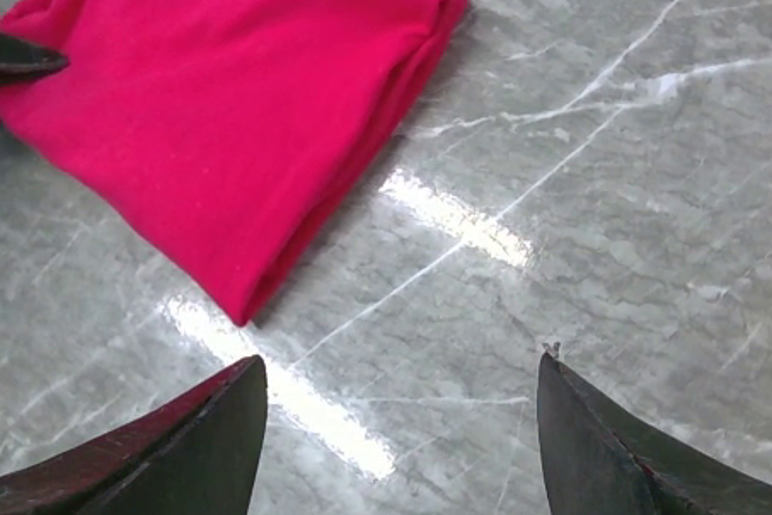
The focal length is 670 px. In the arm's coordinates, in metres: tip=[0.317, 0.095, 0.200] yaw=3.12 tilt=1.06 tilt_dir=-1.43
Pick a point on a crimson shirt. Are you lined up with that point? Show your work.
Crimson shirt: pixel (222, 57)
Going straight down, the gripper lands at: (524, 390)
Gap right in the image ≈ -0.163 m
Gap up in the image ≈ 0.186 m
Image right, in the arm's axes = (cos(yaw), sin(yaw)) = (cos(3.12), sin(3.12)) = (-1.000, 0.022)
Image up, in the arm's axes = (-sin(yaw), cos(yaw)) = (-0.022, -1.000)
Move = gap right × image right + gap up × image up = -0.163 × (-1.000, 0.022) + 0.186 × (-0.022, -1.000) = (0.159, -0.190) m
Target = tip + move = (0.317, 0.095) + (0.159, -0.190) = (0.476, -0.095) m
Distance to move = √(0.159² + (-0.190)²) = 0.248 m
Lined up (within 0.02 m)? 0.248 ≥ 0.02, so no
